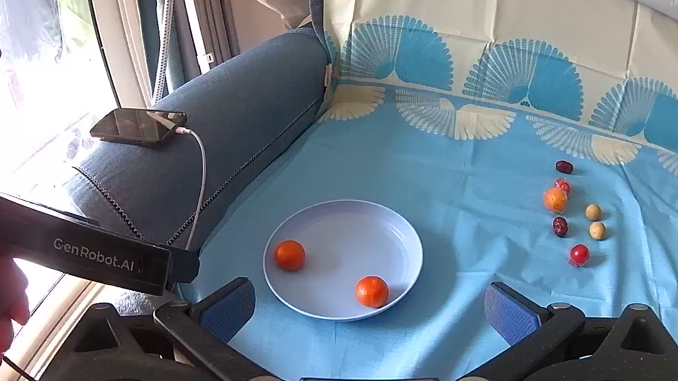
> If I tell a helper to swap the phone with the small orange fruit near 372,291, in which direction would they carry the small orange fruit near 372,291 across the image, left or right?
Left.
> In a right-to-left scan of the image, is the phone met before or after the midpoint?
After.
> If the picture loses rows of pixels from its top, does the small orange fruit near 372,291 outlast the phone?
Yes.
